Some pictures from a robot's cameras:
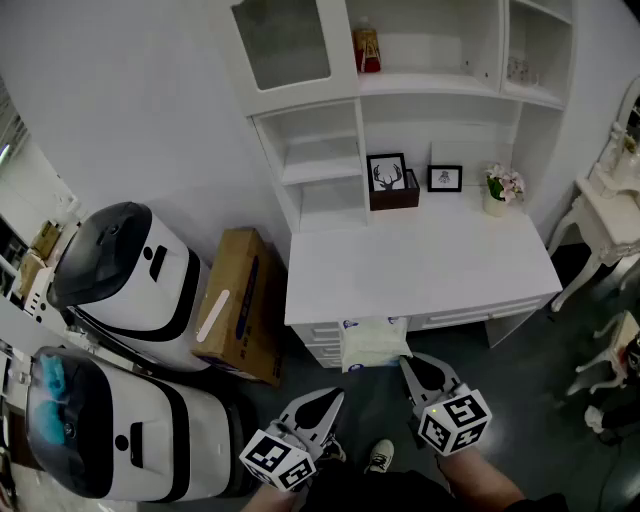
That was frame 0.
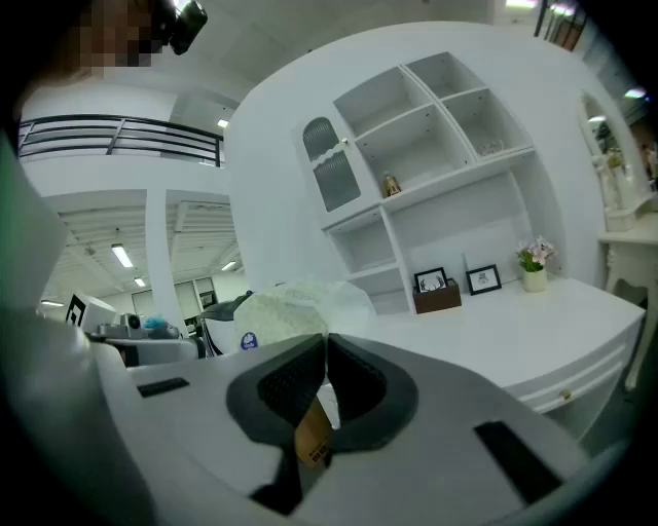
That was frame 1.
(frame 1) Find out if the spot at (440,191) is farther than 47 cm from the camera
yes
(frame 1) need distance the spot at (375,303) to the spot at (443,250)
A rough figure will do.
47 cm
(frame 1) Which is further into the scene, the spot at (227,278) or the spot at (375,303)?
the spot at (227,278)
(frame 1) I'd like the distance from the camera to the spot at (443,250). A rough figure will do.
68 cm
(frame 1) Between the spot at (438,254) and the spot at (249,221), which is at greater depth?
the spot at (249,221)
